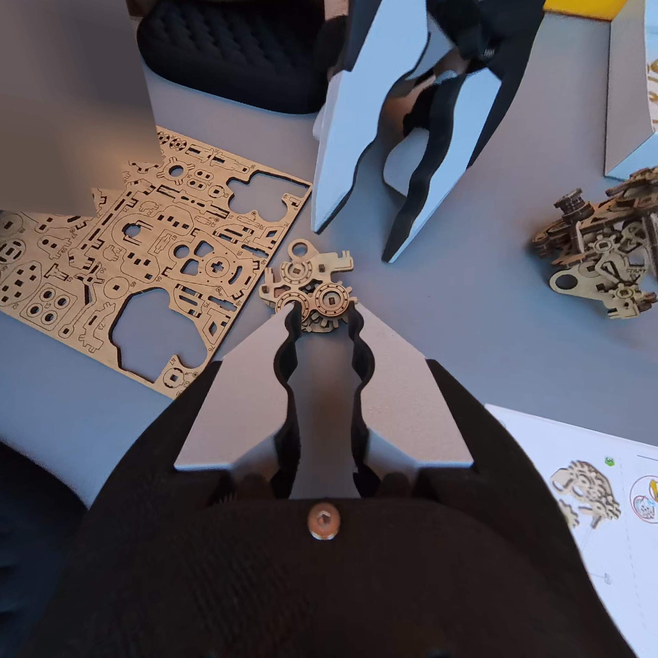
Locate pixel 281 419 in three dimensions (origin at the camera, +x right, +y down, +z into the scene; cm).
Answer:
(-1.3, 2.4, 7.3)

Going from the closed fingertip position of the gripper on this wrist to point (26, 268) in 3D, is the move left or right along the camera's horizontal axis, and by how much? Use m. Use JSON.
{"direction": "left", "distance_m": 0.186}

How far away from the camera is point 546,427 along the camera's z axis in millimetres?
149

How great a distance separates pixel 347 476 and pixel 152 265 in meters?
0.170

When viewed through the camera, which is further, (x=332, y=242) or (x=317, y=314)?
(x=332, y=242)

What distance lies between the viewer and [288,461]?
5.54 inches

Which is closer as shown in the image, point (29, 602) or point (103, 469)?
point (29, 602)

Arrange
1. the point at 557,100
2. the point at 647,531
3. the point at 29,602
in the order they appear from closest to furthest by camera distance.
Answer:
the point at 29,602, the point at 647,531, the point at 557,100

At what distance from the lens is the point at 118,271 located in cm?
17.2

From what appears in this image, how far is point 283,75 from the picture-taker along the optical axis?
0.202m

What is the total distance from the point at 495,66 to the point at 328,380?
0.589 feet

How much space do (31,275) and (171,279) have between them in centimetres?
8.6

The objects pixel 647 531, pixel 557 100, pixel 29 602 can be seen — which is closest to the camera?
pixel 29 602

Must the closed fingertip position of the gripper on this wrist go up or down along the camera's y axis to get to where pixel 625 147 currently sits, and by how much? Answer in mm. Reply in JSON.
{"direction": "up", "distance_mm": 110}

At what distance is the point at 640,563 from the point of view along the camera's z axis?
5.09 inches

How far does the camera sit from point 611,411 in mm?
152

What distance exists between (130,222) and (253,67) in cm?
14.7

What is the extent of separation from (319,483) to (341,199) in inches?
5.59

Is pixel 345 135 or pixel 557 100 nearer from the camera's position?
pixel 345 135

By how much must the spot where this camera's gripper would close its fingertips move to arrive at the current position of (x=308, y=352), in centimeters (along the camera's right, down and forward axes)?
(-1.0, 2.7, 0.7)

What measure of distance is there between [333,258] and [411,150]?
3.34 inches

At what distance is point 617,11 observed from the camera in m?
0.245

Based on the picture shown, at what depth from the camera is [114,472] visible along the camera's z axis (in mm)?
62

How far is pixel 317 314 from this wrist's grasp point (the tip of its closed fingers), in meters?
0.008

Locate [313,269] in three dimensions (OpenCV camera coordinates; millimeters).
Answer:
(-9, -34, 159)

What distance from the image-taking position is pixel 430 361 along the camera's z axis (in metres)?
0.094

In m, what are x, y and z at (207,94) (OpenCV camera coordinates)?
(-0.098, -0.189, 0.223)
